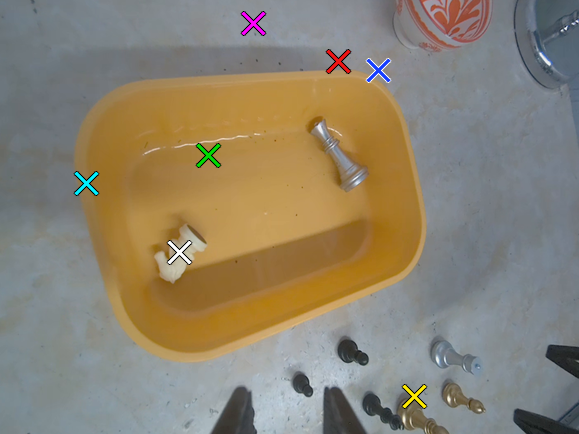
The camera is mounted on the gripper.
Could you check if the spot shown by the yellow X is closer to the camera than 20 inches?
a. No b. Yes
b. Yes
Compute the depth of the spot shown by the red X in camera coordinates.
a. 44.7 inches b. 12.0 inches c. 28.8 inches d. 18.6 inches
b. 12.0 inches
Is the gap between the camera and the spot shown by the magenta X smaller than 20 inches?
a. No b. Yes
b. Yes
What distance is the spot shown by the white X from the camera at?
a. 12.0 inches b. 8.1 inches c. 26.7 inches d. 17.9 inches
b. 8.1 inches
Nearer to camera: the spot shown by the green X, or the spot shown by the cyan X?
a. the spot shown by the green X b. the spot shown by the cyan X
b. the spot shown by the cyan X
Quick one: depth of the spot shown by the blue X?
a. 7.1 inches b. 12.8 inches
b. 12.8 inches
